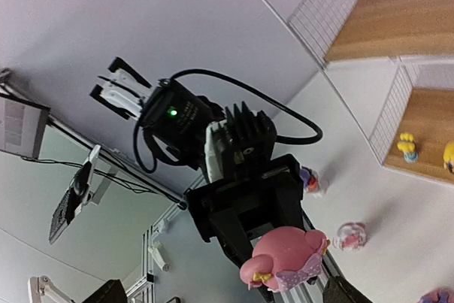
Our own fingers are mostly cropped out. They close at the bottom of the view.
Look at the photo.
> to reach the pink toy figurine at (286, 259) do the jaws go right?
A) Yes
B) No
A) Yes
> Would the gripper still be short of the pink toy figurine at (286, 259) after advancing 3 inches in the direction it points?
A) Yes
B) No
B) No
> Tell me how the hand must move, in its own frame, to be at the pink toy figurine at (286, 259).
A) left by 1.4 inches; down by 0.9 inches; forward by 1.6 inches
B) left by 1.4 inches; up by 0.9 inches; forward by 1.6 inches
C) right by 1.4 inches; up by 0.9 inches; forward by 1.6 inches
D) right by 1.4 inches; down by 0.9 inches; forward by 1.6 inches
D) right by 1.4 inches; down by 0.9 inches; forward by 1.6 inches
